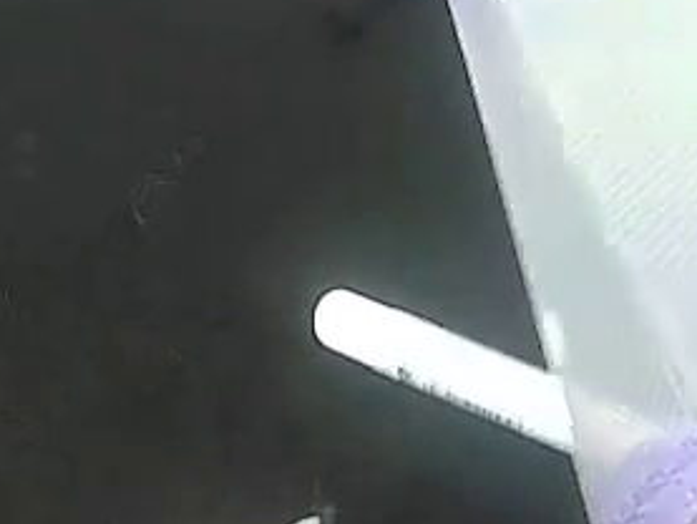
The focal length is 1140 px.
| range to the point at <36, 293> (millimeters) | 254 |
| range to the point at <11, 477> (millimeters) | 226 |
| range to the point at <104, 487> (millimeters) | 223 |
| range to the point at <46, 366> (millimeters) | 242 |
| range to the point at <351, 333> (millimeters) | 239 |
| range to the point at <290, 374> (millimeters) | 236 |
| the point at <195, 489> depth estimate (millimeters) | 221 |
